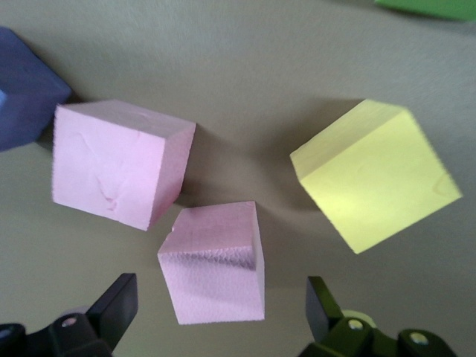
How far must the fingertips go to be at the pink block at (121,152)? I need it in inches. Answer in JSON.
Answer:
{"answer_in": 3.8}
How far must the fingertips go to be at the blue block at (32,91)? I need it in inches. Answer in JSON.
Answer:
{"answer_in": 6.5}
